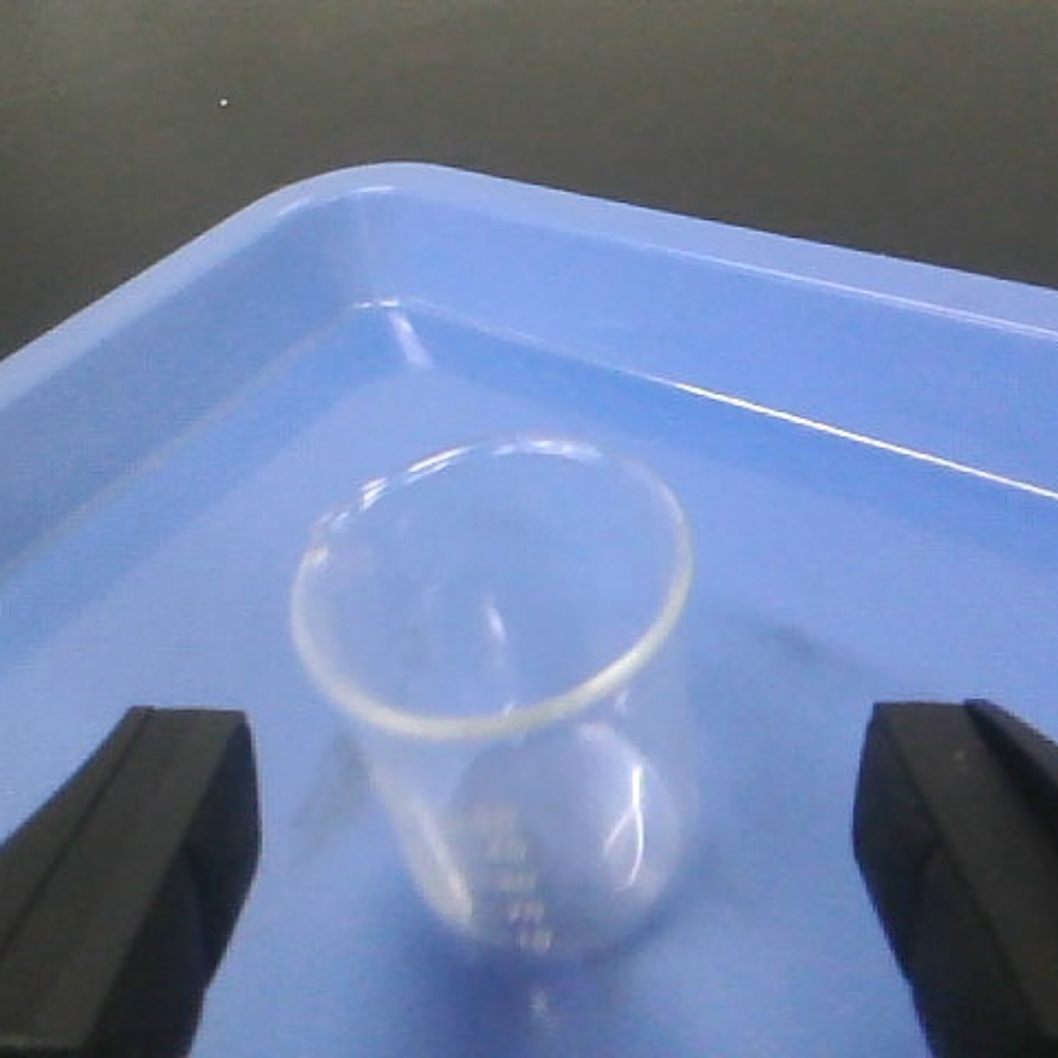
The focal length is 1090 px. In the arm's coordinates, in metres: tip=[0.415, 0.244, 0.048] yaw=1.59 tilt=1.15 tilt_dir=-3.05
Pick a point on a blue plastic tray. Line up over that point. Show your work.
Blue plastic tray: pixel (962, 486)
Going straight down, the gripper lands at: (616, 967)
Offset right in the picture ≈ 0.070 m
Offset up in the picture ≈ 0.087 m
Picture right, in the arm's axes = (cos(yaw), sin(yaw)) = (cos(1.59), sin(1.59)) = (-0.019, 1.000)
Picture up, in the arm's axes = (-sin(yaw), cos(yaw)) = (-1.000, -0.019)
Move = offset right · picture right + offset up · picture up = 0.070 · (-0.019, 1.000) + 0.087 · (-1.000, -0.019) = (-0.088, 0.068) m
Goal = tip + move = (0.415, 0.244) + (-0.088, 0.068) = (0.327, 0.312) m
Distance to move = √((-0.088)² + 0.068²) = 0.111 m
Lined up before moving (within 0.02 m)? 0.111 ≥ 0.02, so no
